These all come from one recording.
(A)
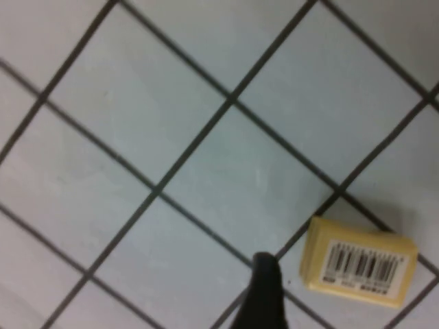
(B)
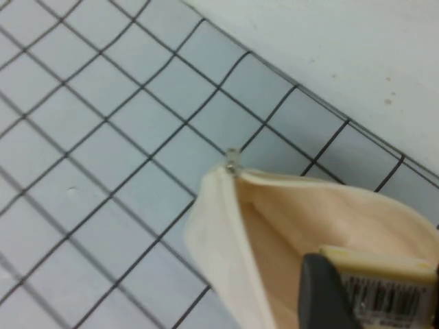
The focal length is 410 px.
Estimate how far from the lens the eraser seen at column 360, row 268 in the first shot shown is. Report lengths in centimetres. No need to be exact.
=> Around 31cm
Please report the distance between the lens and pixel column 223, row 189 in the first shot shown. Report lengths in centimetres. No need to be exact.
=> Around 34cm
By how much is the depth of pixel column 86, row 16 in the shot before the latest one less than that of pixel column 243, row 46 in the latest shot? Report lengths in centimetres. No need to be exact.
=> 5cm
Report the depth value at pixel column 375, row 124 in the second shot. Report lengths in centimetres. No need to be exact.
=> Around 31cm
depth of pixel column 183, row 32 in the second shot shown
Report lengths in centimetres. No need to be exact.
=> Around 38cm
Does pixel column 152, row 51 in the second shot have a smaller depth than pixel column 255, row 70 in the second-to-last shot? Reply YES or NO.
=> NO
